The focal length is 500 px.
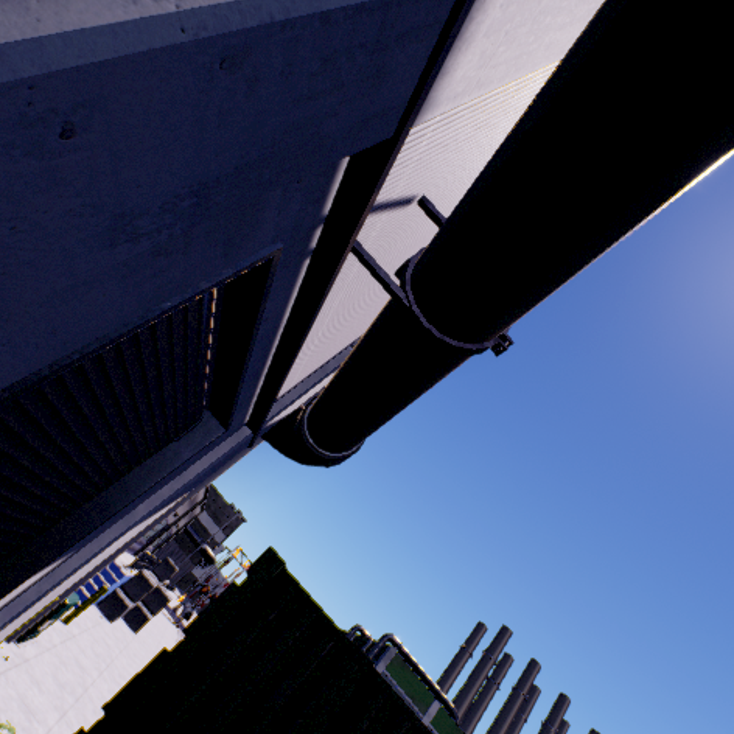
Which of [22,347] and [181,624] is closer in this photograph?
[22,347]

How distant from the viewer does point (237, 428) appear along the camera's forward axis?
8.66 meters

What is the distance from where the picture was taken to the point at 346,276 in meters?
5.41

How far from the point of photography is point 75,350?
2818 millimetres

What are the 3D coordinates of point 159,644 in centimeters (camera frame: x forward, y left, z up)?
(3008, 1118, -1500)

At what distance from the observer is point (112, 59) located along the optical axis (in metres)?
1.25

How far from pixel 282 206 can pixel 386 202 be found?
5.03ft

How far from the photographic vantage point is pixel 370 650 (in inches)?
2544

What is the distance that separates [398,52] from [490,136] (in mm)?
3140

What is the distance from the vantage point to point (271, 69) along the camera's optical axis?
163 centimetres

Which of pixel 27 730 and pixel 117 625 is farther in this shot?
pixel 117 625

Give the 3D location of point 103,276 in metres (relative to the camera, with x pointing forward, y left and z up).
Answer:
(2.41, 1.21, 0.44)

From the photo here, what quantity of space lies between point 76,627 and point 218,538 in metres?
49.2

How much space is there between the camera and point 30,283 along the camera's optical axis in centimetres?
178

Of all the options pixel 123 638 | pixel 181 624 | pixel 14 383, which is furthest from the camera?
pixel 181 624

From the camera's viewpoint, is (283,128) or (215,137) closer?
(215,137)

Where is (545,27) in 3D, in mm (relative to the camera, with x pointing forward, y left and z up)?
(2874, -1128, 2157)

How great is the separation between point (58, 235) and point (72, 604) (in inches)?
506

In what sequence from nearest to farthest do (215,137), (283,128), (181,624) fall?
(215,137)
(283,128)
(181,624)

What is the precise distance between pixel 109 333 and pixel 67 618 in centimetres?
1585

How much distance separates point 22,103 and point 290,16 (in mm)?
795

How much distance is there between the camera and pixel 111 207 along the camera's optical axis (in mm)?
1710

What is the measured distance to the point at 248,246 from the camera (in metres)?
3.17
